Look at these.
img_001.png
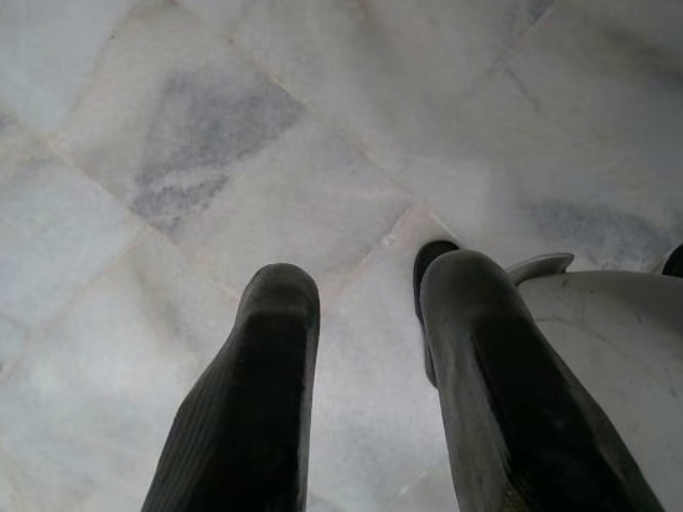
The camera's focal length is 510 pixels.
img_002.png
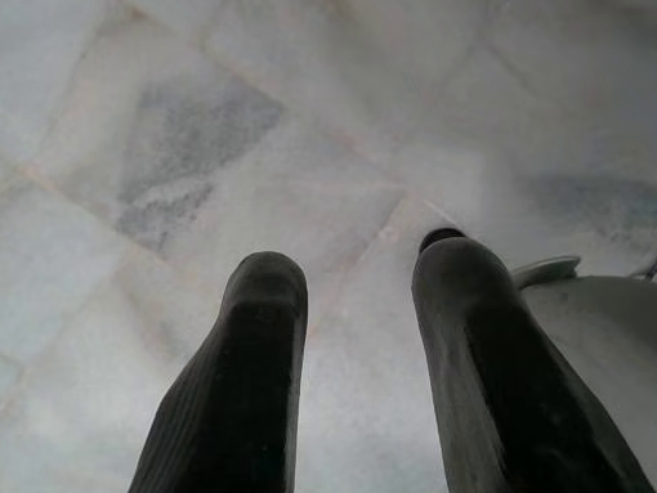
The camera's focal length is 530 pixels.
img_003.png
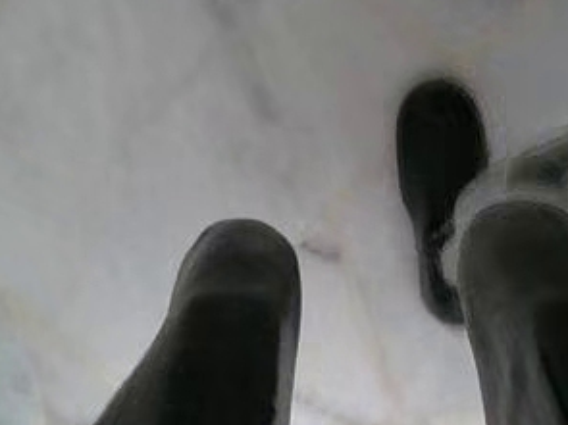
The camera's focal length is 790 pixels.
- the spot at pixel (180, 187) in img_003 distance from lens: 64.4 cm
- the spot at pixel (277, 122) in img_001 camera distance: 64.2 cm
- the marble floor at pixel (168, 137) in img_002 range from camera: 65.7 cm
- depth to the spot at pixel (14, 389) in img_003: 67.8 cm
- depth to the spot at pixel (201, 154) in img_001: 65.3 cm
